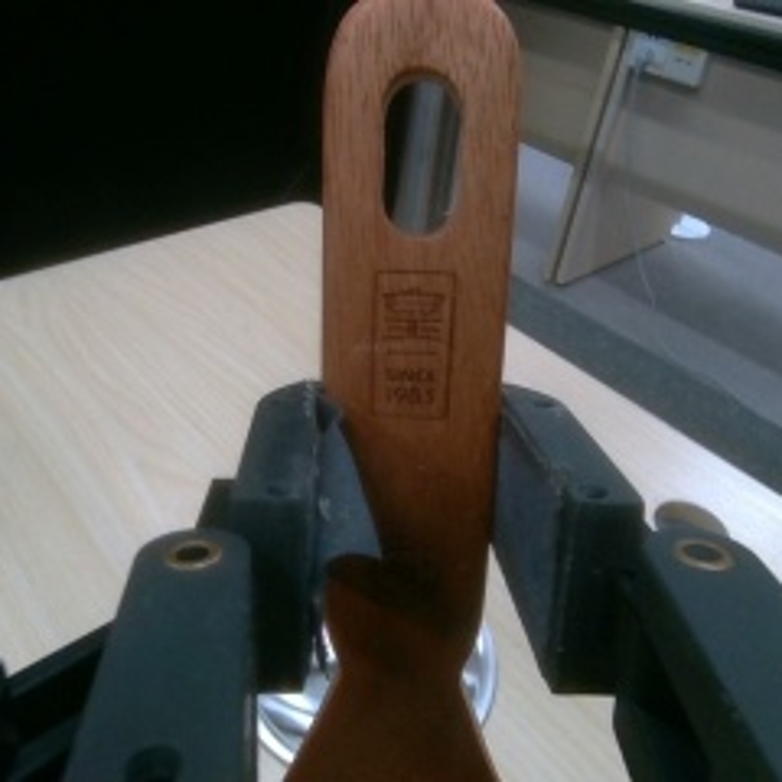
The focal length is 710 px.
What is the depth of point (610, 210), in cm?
182.1
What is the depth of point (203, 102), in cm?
109.4
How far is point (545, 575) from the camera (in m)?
0.08
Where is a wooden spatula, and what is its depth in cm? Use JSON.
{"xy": [412, 285], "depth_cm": 9.0}
